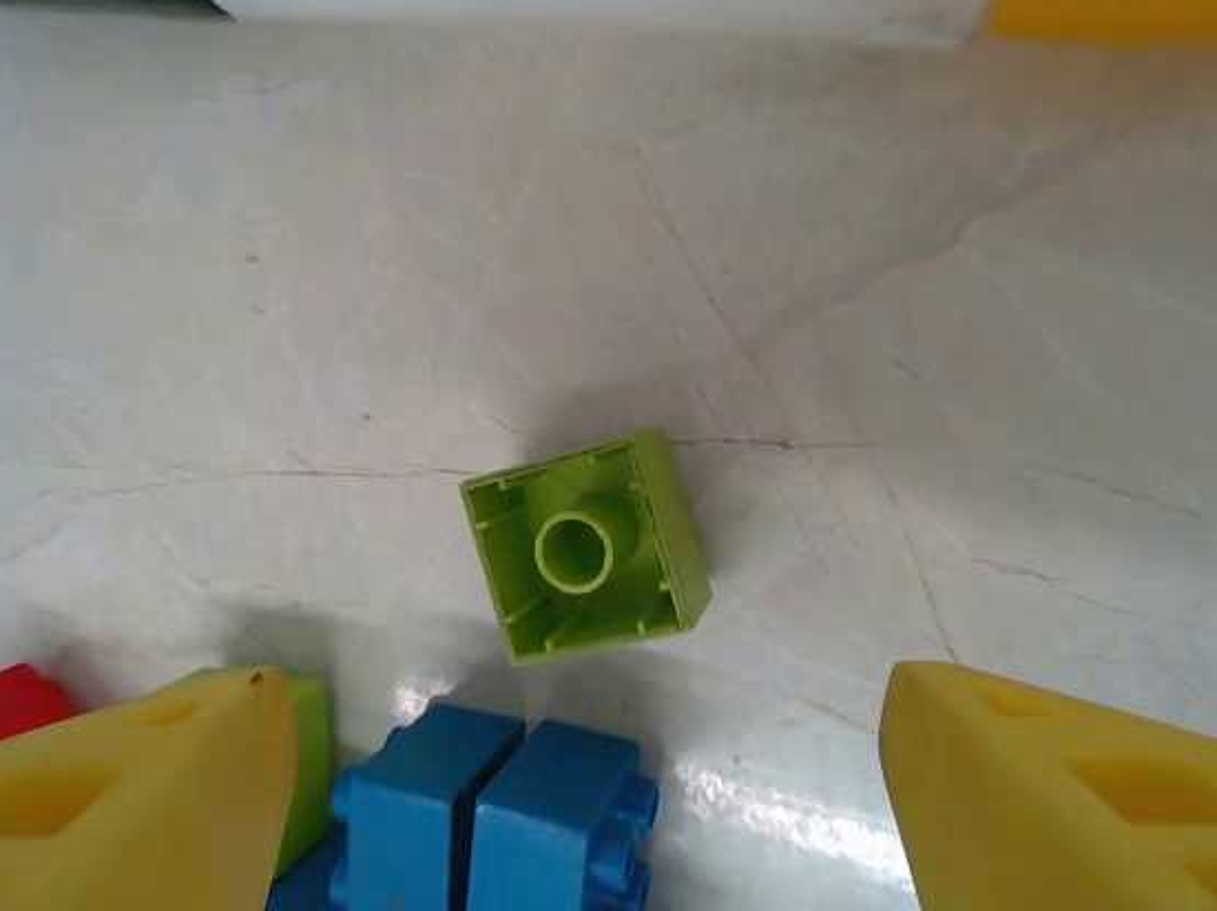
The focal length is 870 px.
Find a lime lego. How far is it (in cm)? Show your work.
Pixel: (587, 547)
Edges: (487, 581), (693, 522)
Span in pixels = √((693 − 487)² + (581 − 522)²) = 214 px
True span ≈ 3.6 cm
Distance from the camera = focal length × true span / span in pixels = 870 × 3.6 / 214 = 14.6 cm
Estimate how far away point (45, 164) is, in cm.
20.1
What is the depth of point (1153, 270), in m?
0.131
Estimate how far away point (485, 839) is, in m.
0.137
